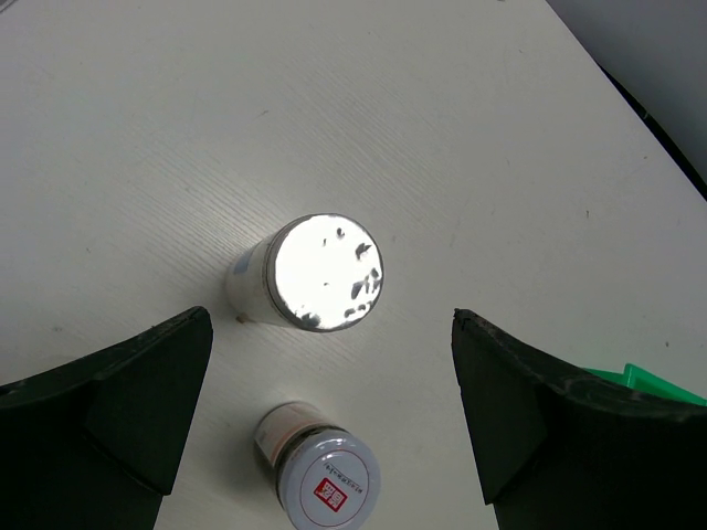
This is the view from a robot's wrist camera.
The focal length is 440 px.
Which of the spot at (91, 414) and the spot at (455, 253) is at the greater distance from the camera? Use a full sentence.
Of the spot at (91, 414) and the spot at (455, 253), the one with the larger depth is the spot at (455, 253).
For this image, determine the depth of the spot at (672, 273). Use a full sentence.
The spot at (672, 273) has a depth from the camera of 55.3 cm.
Is the spot at (203, 453) more distant from the camera than 20 cm? Return a boolean.
True
what's the real distance the spot at (672, 273) to the spot at (455, 253)
Use a full sentence.
The spot at (672, 273) and the spot at (455, 253) are 34.3 cm apart.
